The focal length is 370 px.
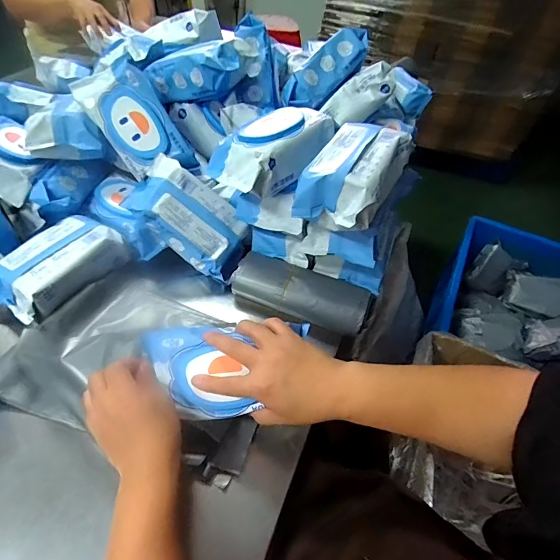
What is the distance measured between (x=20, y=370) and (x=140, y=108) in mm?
406

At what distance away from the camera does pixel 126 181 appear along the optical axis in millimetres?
648

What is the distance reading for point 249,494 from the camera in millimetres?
408

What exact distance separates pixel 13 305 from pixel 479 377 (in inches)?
22.62

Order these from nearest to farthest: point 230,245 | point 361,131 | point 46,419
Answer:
point 46,419, point 361,131, point 230,245

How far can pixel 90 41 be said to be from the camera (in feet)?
3.33

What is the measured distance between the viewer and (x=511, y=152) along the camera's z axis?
1.80 meters

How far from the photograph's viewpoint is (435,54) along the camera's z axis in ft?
5.32

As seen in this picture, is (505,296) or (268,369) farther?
(505,296)

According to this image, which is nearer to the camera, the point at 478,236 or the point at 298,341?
the point at 298,341

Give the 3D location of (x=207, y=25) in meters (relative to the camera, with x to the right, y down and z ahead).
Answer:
(-0.135, -0.472, 0.682)

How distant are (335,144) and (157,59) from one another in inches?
14.76

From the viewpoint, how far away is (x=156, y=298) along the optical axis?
0.58 metres

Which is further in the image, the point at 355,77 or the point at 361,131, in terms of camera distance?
the point at 355,77

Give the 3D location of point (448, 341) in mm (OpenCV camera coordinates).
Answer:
(334, 122, 727)

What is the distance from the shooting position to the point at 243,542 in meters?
0.38

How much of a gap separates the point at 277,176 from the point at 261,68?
27.5 cm

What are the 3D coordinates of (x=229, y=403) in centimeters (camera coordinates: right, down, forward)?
(-5.6, 13.6, 40.4)

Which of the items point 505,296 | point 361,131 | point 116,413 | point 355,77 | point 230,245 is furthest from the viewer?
point 505,296

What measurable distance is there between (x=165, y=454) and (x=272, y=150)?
14.72 inches

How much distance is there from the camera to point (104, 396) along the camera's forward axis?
0.36 m

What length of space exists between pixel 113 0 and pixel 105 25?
323 millimetres

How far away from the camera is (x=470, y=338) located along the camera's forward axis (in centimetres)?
95.6
